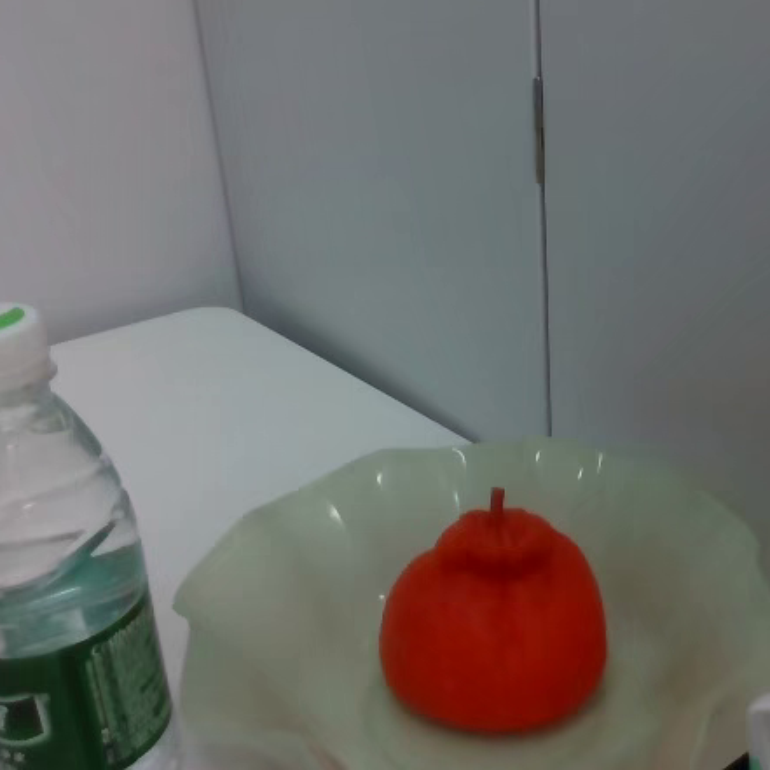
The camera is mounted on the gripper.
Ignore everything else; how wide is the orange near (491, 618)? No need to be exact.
8 centimetres.
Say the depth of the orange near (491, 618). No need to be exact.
38 centimetres.
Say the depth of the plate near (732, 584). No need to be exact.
40 centimetres.
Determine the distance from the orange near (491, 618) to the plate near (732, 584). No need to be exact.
9 centimetres.
